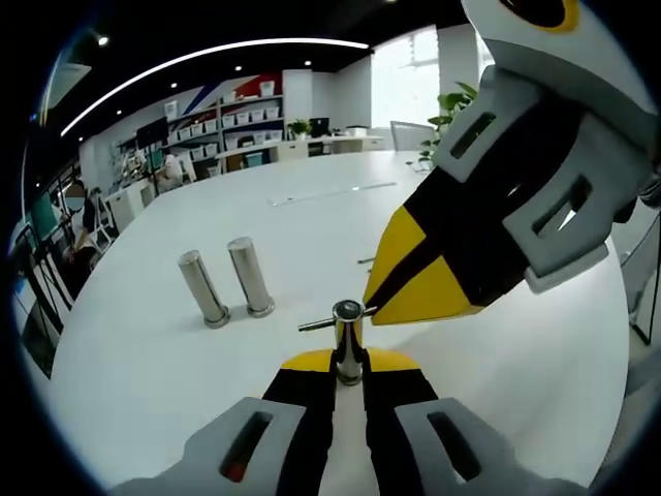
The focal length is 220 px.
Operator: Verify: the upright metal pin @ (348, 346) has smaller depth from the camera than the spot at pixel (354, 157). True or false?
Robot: True
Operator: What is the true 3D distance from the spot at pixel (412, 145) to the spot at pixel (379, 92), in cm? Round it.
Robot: Around 313 centimeters, point to point.
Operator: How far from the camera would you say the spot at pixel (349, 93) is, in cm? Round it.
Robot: It's roughly 412 centimeters from the lens.
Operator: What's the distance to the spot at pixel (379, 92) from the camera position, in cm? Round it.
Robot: Looks like 330 centimeters.
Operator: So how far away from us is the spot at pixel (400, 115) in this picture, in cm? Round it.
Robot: 308 centimeters, roughly.
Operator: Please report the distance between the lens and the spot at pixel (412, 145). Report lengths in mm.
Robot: It's about 1238 millimeters away.
